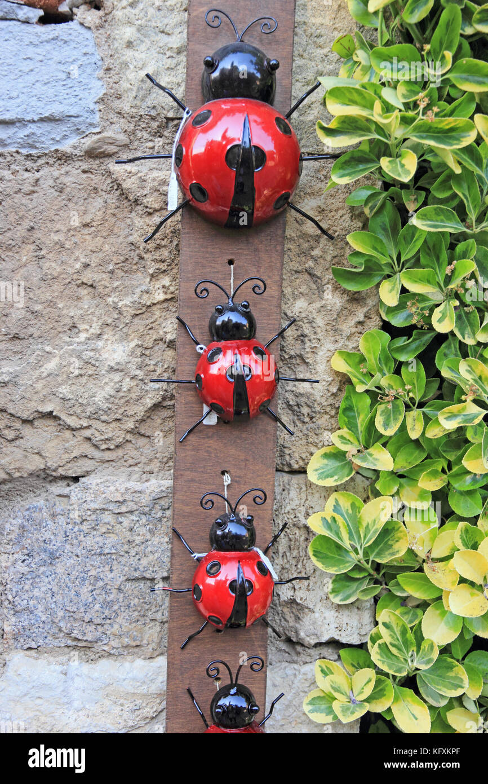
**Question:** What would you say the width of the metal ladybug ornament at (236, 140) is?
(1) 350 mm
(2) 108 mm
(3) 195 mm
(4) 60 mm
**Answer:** 3

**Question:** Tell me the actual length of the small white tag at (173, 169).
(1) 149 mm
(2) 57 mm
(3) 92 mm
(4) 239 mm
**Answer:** 3

